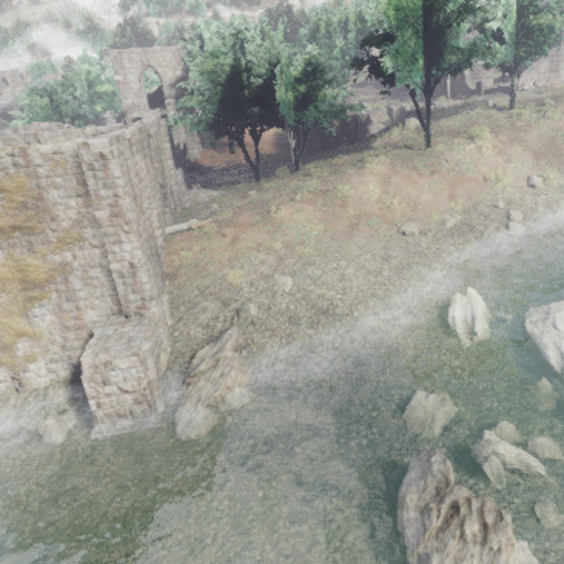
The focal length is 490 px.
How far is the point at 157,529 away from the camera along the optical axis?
51.5ft

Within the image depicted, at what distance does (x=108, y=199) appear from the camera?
19.8 meters

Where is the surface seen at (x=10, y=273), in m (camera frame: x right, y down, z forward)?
(-10.15, -0.40, 20.45)

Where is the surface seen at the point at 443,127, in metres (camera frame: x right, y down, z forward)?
(13.00, -12.46, 37.60)

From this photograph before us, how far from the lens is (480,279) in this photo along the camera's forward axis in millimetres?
23867

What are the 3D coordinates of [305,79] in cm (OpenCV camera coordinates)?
(177, -1380, 3297)

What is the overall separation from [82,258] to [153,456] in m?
8.22

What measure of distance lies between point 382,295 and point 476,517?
13.1 m

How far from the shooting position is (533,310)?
20.3 metres

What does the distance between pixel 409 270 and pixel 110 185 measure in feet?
47.6

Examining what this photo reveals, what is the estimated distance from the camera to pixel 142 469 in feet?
58.6

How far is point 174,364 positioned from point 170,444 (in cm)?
412

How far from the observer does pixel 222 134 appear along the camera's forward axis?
3608 cm

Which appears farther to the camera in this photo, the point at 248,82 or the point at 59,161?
the point at 248,82

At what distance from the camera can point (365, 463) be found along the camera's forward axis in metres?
15.8

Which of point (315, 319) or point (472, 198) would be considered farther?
point (472, 198)

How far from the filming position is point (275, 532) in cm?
1450

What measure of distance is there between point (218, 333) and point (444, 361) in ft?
32.7

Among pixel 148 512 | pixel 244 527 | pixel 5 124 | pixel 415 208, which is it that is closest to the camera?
pixel 244 527

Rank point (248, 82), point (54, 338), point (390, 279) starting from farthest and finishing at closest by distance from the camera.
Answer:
point (248, 82) → point (390, 279) → point (54, 338)

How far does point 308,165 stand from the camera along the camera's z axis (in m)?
35.6

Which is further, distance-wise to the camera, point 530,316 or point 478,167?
point 478,167

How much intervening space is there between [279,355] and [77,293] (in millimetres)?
8484
